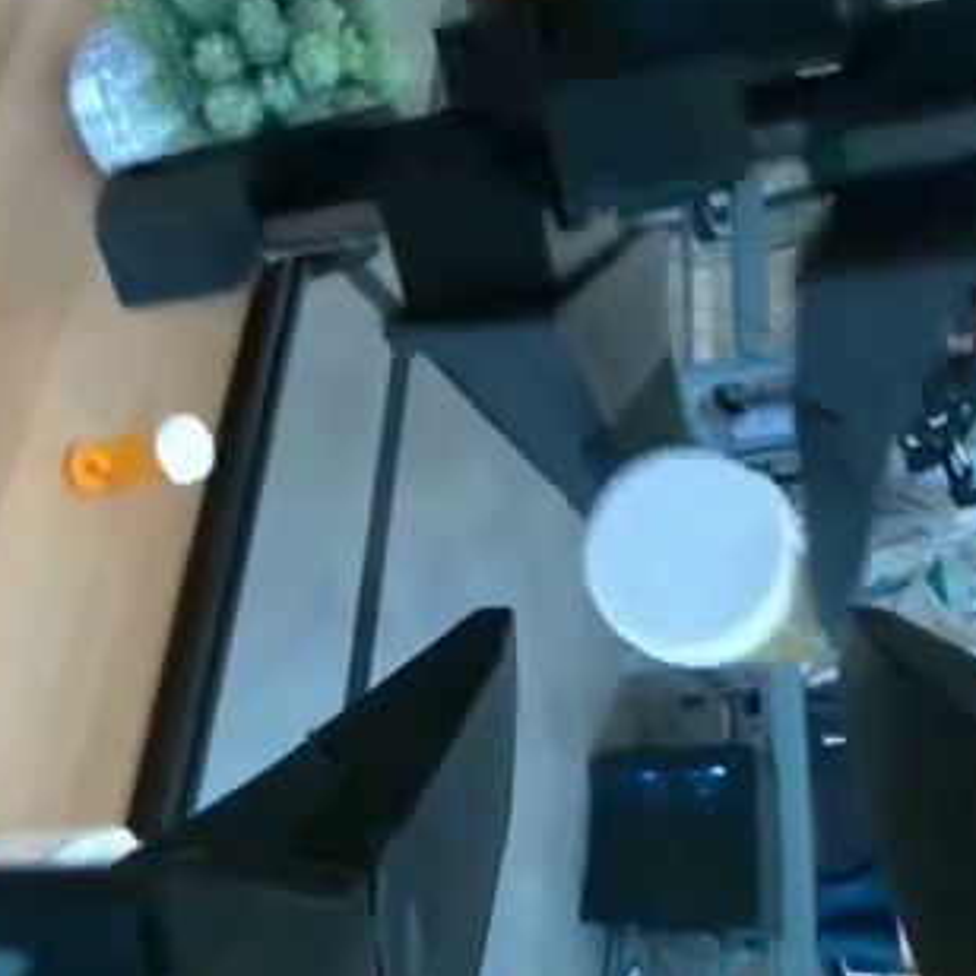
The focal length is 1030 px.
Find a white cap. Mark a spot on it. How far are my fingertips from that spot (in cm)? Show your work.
Where the fingertips would meet: pixel (660, 664), depth ≈ 10.9 cm
White cap: pixel (698, 543), depth ≈ 13.5 cm
Ahead = object depth - fingertip depth = 13.5 - 10.9 = 2.6 cm
Right of the fingertips ≈ 0.8 cm
Down from the fingertips ≈ -1.1 cm
Straight-line distance = √(ahead² + right² + down²) = √(2.6² + 0.8² + (-1.1)²) = 2.9 cm
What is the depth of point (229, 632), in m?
0.479
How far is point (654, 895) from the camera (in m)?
2.700
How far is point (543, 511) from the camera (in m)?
2.789
